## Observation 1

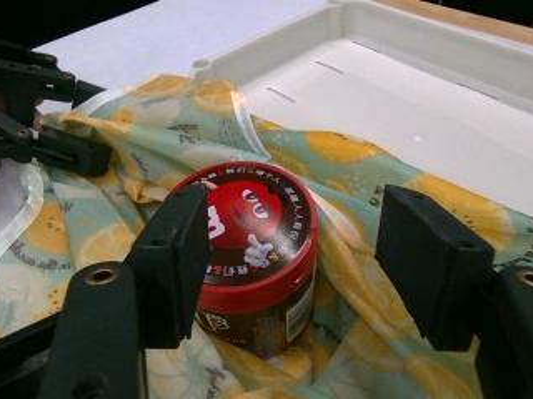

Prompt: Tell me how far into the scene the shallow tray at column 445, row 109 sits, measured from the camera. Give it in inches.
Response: Around 11.4 inches

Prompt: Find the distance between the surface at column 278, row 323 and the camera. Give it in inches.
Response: Around 5.8 inches

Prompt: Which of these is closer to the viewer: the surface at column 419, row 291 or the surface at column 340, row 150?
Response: The surface at column 419, row 291

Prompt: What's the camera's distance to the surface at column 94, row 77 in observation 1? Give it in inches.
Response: Around 14.4 inches

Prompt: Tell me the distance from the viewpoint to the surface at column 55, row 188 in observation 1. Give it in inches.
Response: Around 7.7 inches

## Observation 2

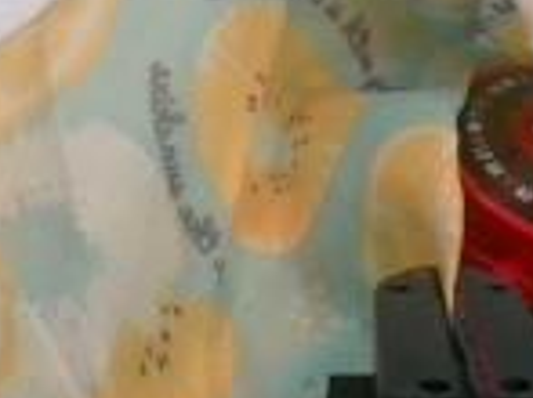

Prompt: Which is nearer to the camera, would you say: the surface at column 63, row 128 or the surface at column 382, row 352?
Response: The surface at column 382, row 352

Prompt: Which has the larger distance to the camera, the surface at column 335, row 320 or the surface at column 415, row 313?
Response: The surface at column 335, row 320

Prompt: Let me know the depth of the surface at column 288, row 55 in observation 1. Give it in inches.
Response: Around 13.7 inches

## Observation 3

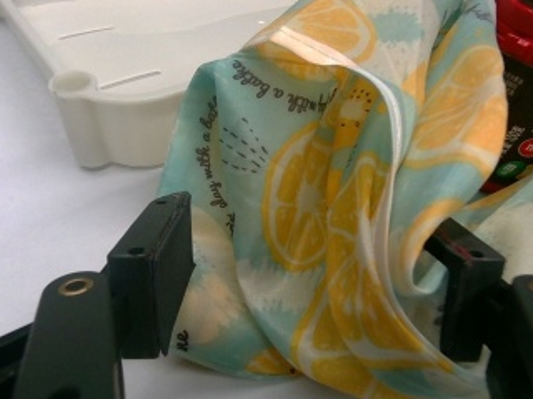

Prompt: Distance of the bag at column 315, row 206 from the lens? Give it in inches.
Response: Around 4.1 inches

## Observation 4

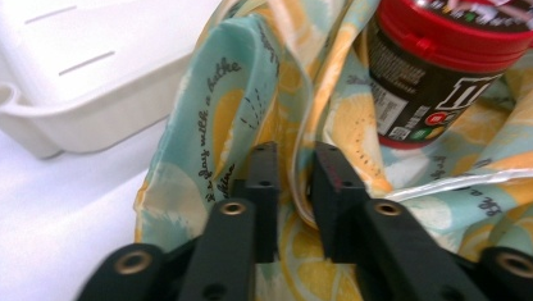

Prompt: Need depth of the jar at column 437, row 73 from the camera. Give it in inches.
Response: Around 4.4 inches

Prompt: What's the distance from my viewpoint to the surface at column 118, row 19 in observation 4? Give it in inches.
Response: Around 8.0 inches

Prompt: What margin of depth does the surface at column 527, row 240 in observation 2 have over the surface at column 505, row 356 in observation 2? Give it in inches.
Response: Around 1.8 inches

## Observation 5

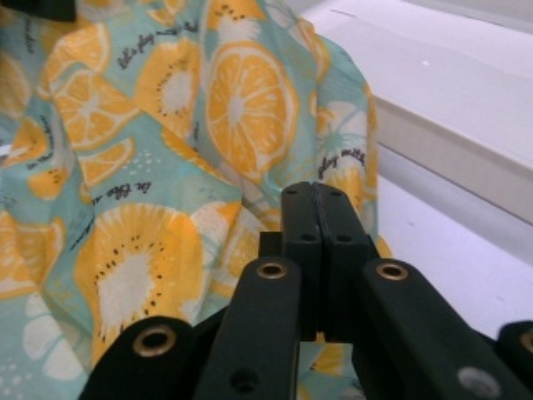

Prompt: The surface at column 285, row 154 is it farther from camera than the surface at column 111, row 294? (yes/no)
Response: Yes

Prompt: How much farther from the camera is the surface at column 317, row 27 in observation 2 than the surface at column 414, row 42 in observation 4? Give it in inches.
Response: 2.4 inches

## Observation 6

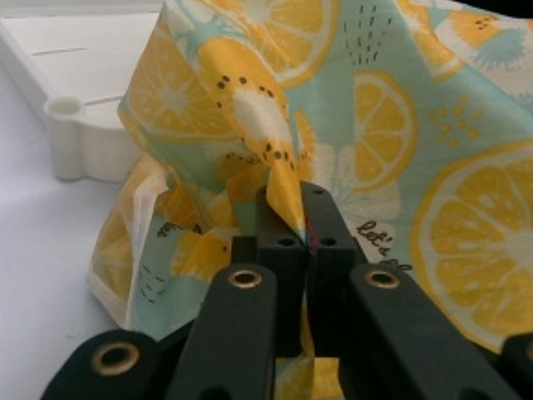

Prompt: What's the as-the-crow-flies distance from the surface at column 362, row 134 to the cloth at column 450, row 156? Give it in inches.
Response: Around 1.3 inches

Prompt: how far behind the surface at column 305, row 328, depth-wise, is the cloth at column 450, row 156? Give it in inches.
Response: Around 2.5 inches

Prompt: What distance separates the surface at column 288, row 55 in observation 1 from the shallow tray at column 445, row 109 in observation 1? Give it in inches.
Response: Around 5.9 inches

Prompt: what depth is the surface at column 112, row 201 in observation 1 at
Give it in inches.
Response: Around 7.8 inches

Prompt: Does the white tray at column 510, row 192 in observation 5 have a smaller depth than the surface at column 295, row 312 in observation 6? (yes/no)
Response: No

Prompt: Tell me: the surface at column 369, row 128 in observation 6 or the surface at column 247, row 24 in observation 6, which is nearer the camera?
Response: The surface at column 247, row 24 in observation 6

